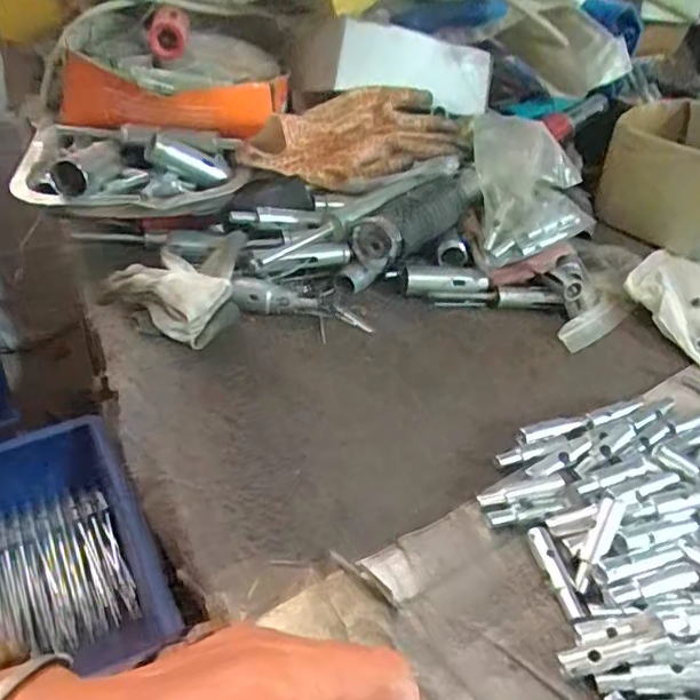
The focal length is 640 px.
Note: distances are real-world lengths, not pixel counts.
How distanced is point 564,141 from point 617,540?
48.0cm

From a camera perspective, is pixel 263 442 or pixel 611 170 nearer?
pixel 263 442

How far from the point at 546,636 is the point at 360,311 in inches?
10.82

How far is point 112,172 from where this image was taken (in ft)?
1.718

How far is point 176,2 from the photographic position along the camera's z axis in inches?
22.61

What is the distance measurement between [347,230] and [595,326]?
21.5 cm

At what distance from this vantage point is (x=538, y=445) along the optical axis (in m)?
0.401

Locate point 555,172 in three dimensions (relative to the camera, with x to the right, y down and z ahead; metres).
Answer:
(0.183, -0.159, 0.569)

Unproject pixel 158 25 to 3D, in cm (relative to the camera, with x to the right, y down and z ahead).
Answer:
(-16.7, -28.3, 55.6)

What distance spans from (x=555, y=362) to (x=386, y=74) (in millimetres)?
331

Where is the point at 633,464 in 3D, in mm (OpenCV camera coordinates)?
(170, 69, 382)

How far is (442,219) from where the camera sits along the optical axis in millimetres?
532

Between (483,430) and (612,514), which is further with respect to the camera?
(483,430)

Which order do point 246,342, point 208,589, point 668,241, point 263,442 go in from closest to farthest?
1. point 208,589
2. point 263,442
3. point 246,342
4. point 668,241

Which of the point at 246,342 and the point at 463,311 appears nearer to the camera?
the point at 246,342

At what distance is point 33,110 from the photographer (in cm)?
63.6

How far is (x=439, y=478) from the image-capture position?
382mm

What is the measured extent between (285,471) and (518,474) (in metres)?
0.139

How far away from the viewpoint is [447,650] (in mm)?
297

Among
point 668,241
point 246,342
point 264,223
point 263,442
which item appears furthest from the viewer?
point 668,241

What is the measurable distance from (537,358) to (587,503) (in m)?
0.152

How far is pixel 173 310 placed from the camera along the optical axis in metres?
0.431

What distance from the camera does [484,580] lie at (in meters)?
0.330
